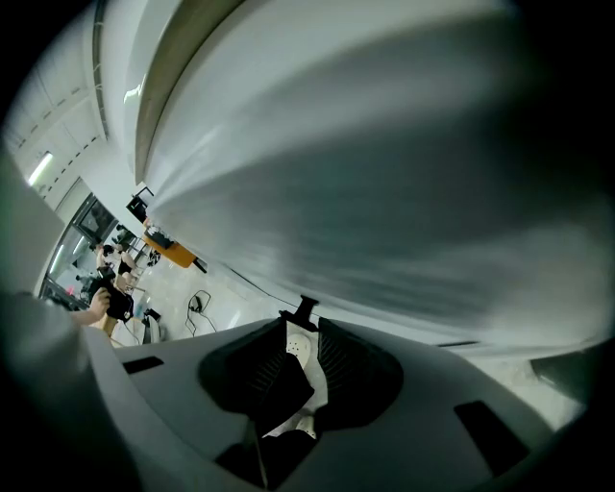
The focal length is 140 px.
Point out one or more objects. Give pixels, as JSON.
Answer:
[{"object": "dark handle", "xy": [306, 308]}]

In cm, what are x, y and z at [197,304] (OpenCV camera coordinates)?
(-77.8, 40.7, 86.6)

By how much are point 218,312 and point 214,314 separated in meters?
0.034

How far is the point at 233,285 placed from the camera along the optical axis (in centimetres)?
85.6

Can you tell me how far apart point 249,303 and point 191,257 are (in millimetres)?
614

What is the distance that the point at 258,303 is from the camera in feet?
2.396

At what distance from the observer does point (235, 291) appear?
0.823 metres

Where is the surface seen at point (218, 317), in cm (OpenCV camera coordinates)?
(-52.4, 42.2, 75.1)

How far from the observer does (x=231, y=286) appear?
33.72 inches

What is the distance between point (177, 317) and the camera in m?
0.858

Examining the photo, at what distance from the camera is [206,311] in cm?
80.6

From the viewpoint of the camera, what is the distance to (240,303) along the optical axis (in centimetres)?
76.4

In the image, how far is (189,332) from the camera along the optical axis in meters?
0.746

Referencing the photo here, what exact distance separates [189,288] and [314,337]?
1.090 metres
